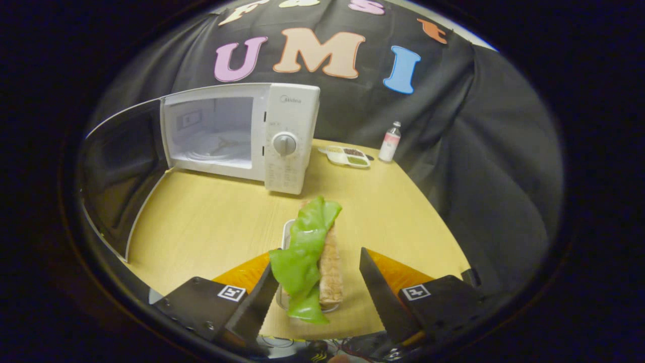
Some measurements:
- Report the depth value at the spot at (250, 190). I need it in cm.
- 36.9 cm.
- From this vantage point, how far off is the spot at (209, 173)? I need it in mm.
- 384 mm.
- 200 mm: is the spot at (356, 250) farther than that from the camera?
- Yes.
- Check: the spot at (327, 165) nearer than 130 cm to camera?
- Yes.
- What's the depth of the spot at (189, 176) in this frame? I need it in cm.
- 35.1 cm.
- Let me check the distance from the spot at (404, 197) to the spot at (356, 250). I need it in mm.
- 294 mm.
